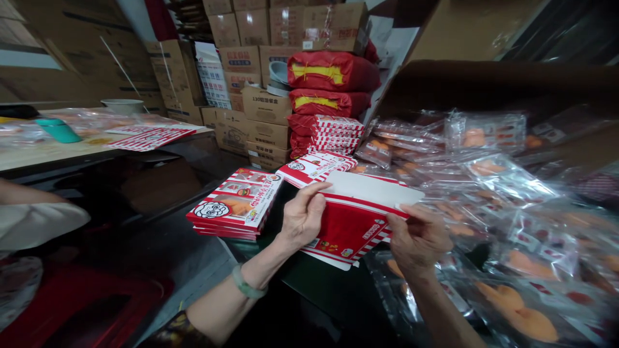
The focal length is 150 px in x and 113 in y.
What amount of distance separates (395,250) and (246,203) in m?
0.271

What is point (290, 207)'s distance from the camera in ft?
0.635

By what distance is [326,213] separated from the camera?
234mm

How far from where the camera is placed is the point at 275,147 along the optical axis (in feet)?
4.953

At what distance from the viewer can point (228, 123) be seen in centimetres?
168.0

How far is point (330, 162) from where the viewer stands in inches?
20.48

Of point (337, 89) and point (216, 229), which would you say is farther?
point (337, 89)

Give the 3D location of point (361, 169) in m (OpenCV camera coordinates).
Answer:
(0.225, -0.023, 0.595)

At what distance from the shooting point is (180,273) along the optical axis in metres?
0.811

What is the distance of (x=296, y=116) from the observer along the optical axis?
1.182m

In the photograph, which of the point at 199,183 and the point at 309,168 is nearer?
the point at 309,168

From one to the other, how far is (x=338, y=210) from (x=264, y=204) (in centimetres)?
16.1

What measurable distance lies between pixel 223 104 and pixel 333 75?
59.54 inches

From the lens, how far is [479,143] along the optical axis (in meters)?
0.489

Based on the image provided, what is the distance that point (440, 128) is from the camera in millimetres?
620

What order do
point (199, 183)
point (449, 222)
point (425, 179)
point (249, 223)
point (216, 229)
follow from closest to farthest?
point (249, 223) → point (216, 229) → point (449, 222) → point (425, 179) → point (199, 183)

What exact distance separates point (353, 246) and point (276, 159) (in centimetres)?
142.0

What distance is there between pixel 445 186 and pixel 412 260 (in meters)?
0.401

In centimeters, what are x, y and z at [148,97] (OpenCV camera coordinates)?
(-193.5, -126.4, 186.3)

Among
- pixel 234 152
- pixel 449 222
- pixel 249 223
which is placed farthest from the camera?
pixel 234 152

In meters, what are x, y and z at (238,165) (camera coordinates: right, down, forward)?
(-0.874, -0.149, 1.990)

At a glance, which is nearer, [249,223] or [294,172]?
[249,223]

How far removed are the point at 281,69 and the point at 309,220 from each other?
1461mm
